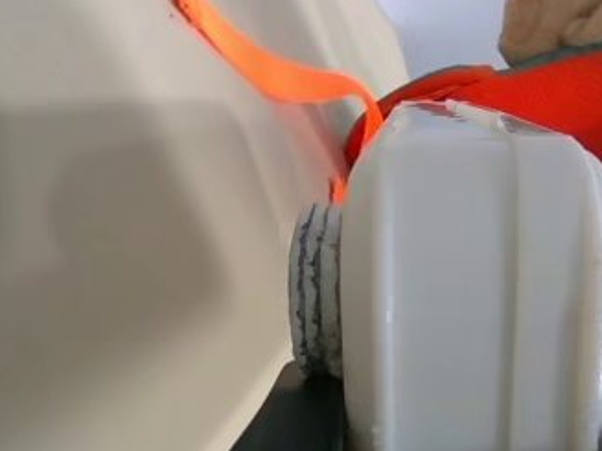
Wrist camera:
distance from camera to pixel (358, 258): 3 in
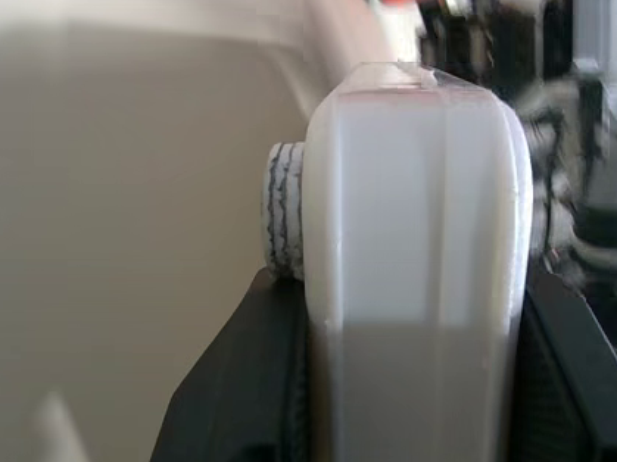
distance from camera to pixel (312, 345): 3 in
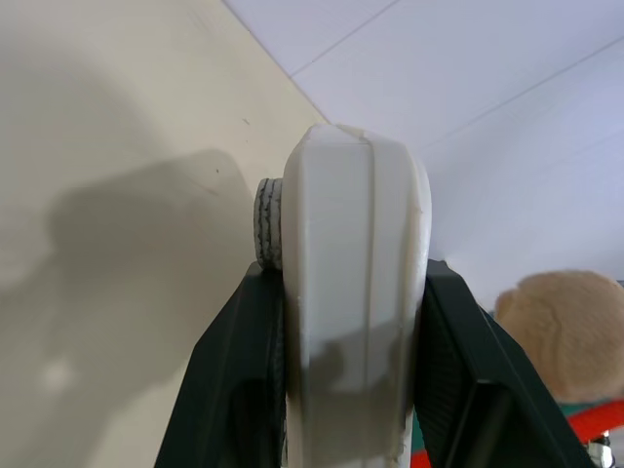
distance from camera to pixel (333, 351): 3 in
